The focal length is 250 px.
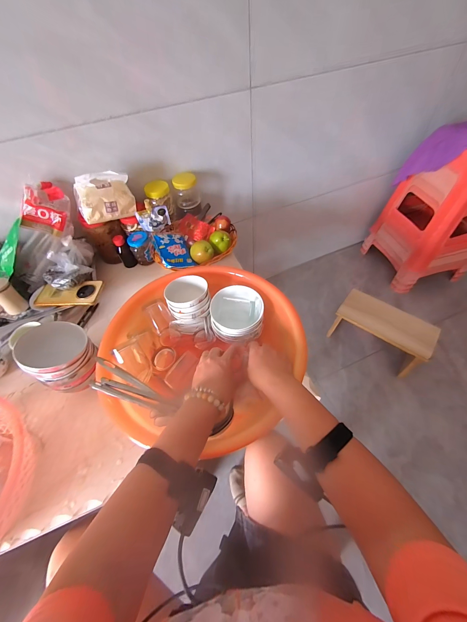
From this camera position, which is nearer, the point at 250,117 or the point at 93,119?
the point at 93,119

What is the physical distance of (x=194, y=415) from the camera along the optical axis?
35.0cm

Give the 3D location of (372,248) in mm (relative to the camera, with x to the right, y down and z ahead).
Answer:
(776, -351, 1353)

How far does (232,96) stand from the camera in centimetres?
66.5

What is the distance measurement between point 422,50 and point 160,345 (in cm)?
120.3

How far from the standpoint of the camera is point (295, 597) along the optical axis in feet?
0.654

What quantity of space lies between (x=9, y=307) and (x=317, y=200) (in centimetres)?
116.6

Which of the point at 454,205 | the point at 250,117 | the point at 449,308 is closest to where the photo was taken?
the point at 250,117

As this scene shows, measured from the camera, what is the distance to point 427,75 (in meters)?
0.840

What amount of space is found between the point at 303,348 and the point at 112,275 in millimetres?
665

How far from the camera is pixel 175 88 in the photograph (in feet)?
2.033

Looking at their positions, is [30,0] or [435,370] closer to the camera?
[30,0]

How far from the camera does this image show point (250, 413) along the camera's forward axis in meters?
0.448

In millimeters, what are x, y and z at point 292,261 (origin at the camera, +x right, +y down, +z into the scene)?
(327, -275, 1346)

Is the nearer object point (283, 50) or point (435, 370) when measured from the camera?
point (283, 50)

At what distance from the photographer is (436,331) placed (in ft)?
2.879

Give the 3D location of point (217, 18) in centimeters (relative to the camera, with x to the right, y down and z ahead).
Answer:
(-3.7, -66.8, 55.0)

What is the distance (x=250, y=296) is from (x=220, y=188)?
0.491 meters

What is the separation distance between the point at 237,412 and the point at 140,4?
841 millimetres

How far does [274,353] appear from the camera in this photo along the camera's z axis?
432 millimetres

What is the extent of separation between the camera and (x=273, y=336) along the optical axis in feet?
1.681

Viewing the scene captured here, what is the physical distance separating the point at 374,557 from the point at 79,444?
1.679 feet

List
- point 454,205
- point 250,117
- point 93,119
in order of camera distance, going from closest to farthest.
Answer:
point 93,119 < point 250,117 < point 454,205
